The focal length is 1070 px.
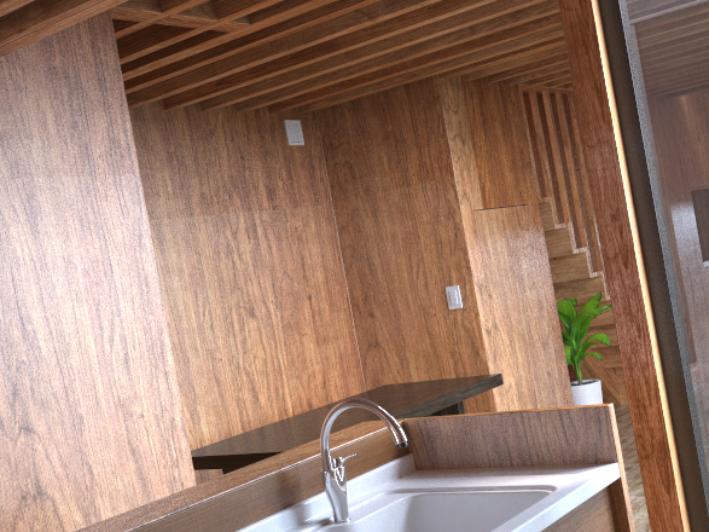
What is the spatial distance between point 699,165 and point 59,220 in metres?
2.23

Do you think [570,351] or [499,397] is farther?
[570,351]

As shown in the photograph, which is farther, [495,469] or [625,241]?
[625,241]

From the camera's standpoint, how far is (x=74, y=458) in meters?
2.93

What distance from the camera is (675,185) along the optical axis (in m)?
3.62

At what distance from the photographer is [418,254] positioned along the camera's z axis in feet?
19.8

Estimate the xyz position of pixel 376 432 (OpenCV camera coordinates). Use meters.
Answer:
(0.05, 0.42, 2.68)

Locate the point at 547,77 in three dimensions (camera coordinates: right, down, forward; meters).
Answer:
(1.19, -1.16, 6.74)

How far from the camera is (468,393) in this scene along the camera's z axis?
507cm

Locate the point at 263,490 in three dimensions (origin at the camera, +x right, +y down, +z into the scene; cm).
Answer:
(-20, 49, 230)

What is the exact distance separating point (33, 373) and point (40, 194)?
51 centimetres

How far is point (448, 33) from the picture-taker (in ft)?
16.4

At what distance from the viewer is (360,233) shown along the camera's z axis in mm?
6231

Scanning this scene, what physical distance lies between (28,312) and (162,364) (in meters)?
0.52

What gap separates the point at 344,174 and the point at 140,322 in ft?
10.4

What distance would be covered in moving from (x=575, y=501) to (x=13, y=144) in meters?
1.76

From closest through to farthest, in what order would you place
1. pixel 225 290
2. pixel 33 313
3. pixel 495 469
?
pixel 495 469
pixel 33 313
pixel 225 290

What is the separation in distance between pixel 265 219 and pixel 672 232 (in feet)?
8.94

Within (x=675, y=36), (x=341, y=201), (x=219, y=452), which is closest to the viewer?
(x=675, y=36)

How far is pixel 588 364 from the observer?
25.6 ft

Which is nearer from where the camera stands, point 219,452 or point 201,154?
point 219,452

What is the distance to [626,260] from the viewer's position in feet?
10.6

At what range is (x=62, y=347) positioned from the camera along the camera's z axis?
2.96 metres
